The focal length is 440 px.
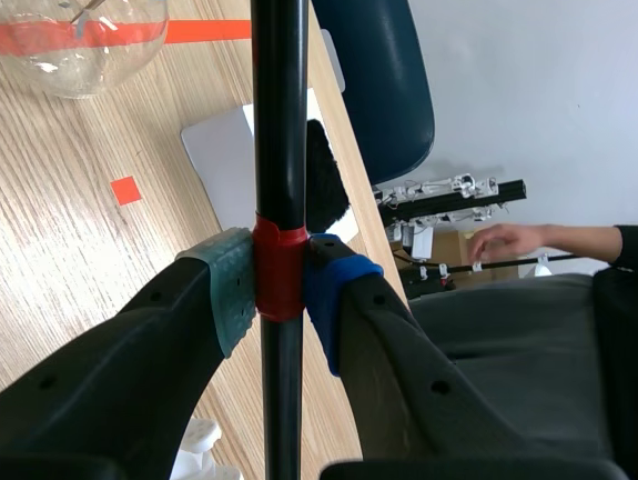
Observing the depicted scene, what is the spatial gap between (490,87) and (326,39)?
109.8 centimetres

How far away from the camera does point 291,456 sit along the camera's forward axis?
0.14m

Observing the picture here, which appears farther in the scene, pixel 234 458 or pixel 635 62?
pixel 635 62

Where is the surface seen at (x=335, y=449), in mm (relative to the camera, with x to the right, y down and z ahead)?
(20, 255, 529)

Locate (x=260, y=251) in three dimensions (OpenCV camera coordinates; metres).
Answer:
(-0.016, 0.003, 0.119)

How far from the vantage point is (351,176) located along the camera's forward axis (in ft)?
2.09

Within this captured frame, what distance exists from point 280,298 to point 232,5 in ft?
1.43

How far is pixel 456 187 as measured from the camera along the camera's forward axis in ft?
6.47

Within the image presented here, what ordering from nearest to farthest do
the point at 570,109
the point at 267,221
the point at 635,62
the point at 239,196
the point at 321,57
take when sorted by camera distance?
1. the point at 267,221
2. the point at 239,196
3. the point at 321,57
4. the point at 635,62
5. the point at 570,109

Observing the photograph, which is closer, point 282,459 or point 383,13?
point 282,459

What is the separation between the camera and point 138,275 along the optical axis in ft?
1.10

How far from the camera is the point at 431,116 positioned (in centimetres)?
74.6

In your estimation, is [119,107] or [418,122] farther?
[418,122]

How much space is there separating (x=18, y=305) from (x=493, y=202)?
6.250 feet

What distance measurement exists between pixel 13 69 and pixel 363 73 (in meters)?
0.52

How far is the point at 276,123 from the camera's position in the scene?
0.11m

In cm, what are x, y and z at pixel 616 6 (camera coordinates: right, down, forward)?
(86.7, -68.2, 123.9)

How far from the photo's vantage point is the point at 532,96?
154.4cm

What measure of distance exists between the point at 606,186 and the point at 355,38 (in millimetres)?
1655

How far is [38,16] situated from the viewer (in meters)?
0.29

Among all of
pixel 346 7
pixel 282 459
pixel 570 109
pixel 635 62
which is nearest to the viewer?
pixel 282 459

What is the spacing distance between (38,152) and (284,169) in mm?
250

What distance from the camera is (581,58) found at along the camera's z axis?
139.0 cm
